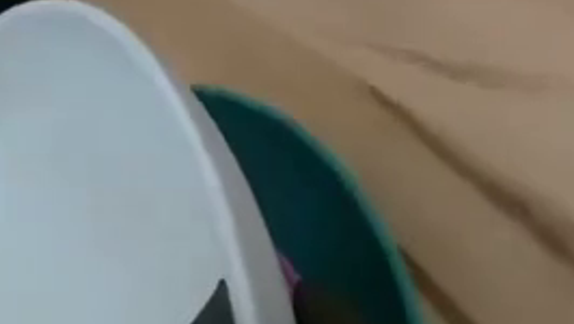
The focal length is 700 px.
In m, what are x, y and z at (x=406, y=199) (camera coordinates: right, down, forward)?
(0.036, 0.012, 0.221)

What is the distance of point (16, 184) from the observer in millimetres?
176

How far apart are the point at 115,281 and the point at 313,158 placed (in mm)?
74

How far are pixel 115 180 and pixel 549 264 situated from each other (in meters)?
0.12

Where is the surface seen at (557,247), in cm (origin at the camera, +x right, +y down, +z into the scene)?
(6.9, 2.2, 19.0)

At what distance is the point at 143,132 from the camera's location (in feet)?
0.46

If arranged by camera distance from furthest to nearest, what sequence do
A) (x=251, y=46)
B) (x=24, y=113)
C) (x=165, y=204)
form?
(x=251, y=46) > (x=24, y=113) > (x=165, y=204)

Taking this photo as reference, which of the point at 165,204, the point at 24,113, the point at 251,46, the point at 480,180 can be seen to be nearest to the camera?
the point at 165,204

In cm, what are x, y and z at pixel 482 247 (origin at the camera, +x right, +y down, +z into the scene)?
(5.4, 2.4, 20.2)

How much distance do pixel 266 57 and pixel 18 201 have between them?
135 millimetres

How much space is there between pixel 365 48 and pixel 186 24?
10.3 cm

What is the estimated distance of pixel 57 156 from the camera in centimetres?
16.5

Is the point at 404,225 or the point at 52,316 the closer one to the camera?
the point at 52,316

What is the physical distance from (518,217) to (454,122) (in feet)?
0.12

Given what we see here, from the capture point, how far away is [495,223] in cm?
20.3

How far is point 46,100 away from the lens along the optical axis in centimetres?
16.3

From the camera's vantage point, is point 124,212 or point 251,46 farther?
point 251,46

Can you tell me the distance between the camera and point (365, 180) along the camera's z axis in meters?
0.23

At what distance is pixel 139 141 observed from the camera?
0.462 feet

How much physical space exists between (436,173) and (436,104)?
2.4cm

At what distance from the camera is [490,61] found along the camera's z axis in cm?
22.5

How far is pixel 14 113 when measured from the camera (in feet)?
0.56
